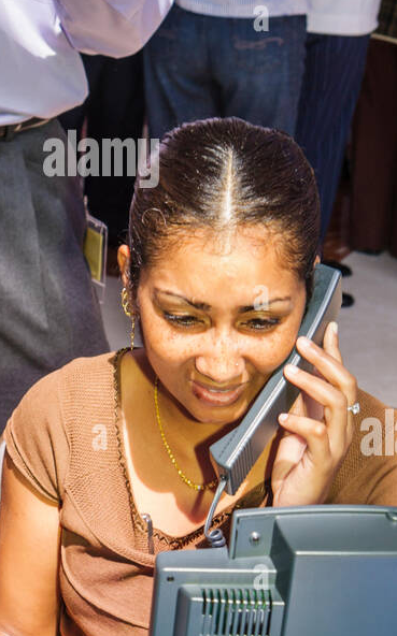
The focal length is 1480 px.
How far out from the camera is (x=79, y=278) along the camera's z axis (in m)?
2.09

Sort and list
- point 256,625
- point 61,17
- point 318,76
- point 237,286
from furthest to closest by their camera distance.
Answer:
point 318,76, point 61,17, point 237,286, point 256,625

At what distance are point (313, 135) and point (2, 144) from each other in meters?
2.58

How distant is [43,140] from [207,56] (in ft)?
6.37

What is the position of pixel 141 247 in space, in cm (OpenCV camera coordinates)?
(-6, -8, 158)

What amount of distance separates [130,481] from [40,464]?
10 centimetres

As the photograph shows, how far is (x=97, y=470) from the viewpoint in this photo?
1572mm

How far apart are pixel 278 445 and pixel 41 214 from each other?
0.61 metres

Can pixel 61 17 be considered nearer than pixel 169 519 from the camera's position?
No

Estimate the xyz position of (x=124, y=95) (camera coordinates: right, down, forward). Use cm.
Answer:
(-24, -71, 467)

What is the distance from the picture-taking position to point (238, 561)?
98 centimetres

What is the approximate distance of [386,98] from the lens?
5.14 meters

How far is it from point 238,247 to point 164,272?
8cm

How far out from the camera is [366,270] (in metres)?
5.19

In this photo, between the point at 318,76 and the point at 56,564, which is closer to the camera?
the point at 56,564

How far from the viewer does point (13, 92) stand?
6.28 ft

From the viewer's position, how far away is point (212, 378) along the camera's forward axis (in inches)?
59.3

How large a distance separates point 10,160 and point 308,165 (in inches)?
20.4

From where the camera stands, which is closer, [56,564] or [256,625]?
[256,625]

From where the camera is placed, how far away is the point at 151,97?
4.04 meters

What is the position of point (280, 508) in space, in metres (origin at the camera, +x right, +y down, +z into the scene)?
(0.05, 0.12, 0.98)

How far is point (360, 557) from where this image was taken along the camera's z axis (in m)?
0.96

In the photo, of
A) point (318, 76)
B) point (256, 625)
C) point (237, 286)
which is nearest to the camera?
point (256, 625)
